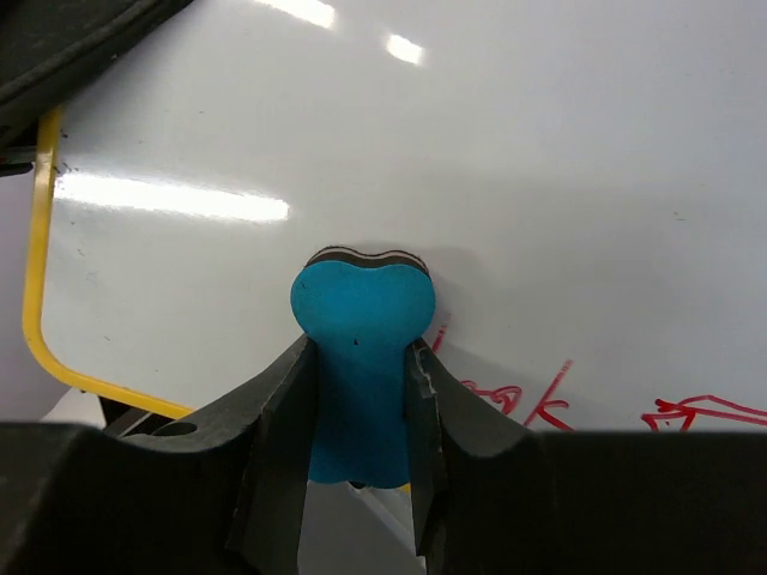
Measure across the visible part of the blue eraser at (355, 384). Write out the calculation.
Real size: about 6.9 cm
Endpoints: (348, 482), (366, 254)
Apparent size = sqrt((366 - 348)^2 + (482 - 254)^2) = 229 px
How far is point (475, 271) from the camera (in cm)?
14.1
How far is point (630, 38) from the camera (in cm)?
11.8
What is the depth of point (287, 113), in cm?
13.5
